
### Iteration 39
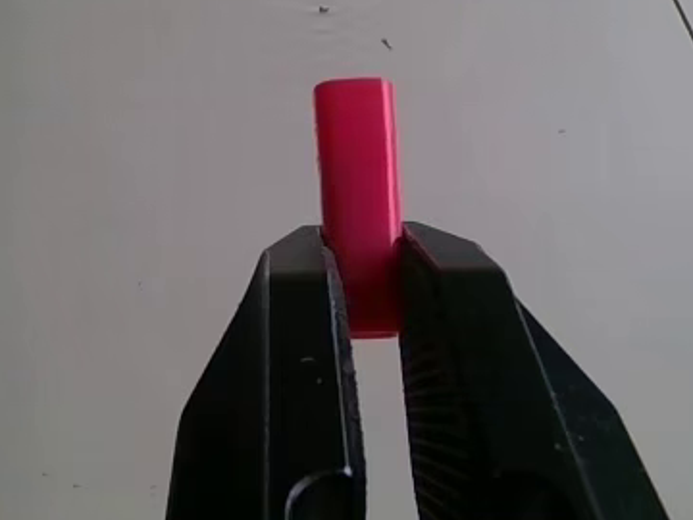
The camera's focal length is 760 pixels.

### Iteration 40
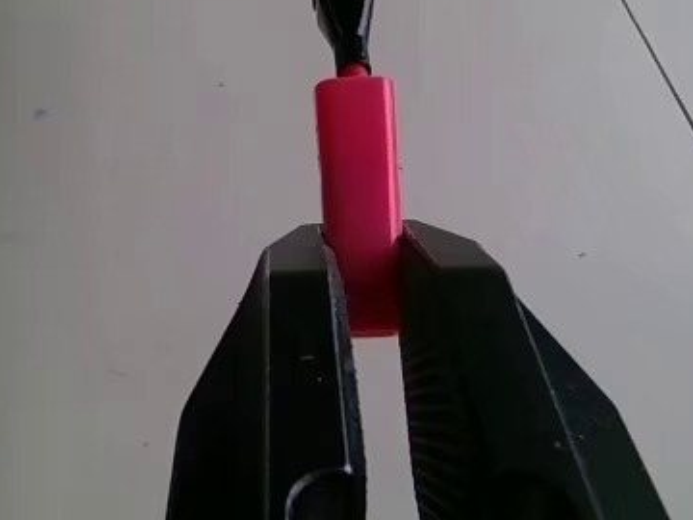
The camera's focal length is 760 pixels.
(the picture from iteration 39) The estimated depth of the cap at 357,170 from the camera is 9.6 centimetres.
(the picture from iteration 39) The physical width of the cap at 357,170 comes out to 1.0 centimetres.
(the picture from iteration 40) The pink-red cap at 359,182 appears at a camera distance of 9.7 centimetres.
